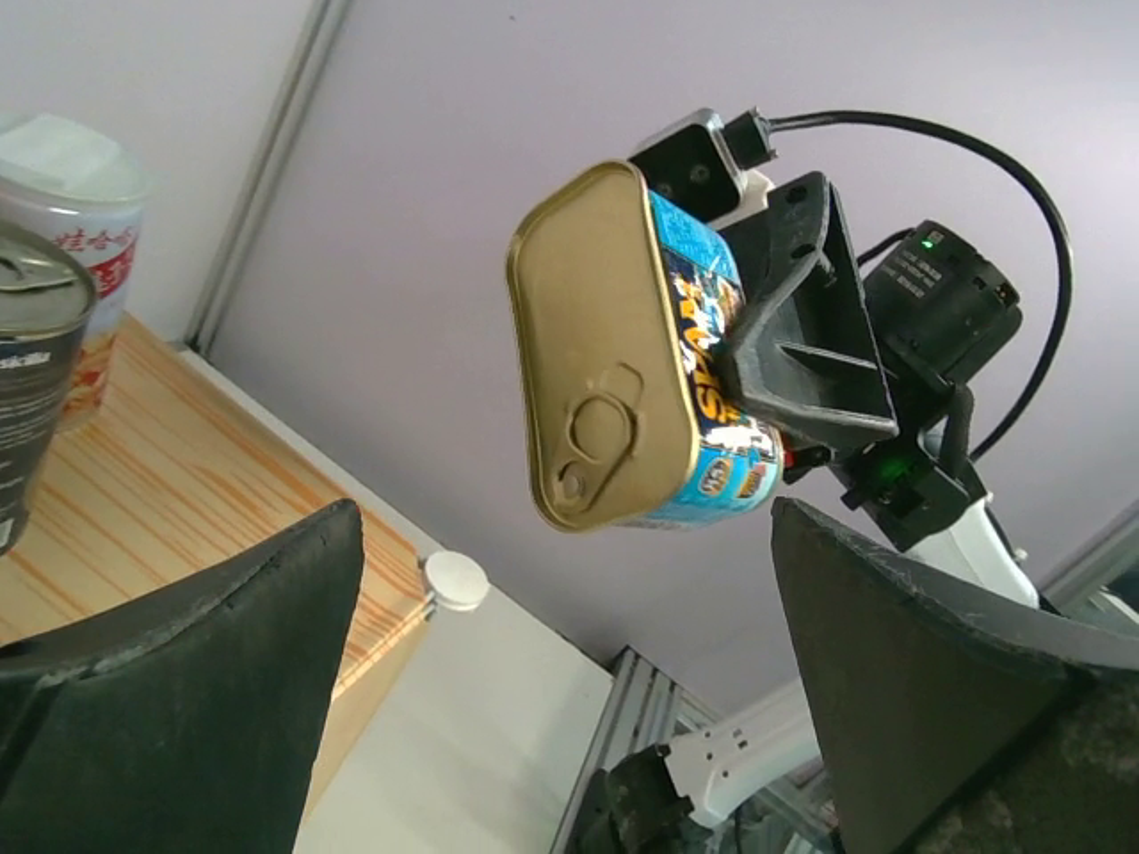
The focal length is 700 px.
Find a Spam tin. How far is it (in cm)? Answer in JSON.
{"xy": [627, 292], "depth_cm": 17.9}
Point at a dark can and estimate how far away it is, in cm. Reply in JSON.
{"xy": [48, 294], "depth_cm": 22.7}
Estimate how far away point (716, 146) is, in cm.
28.7
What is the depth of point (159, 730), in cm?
7.7
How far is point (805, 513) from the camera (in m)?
0.13
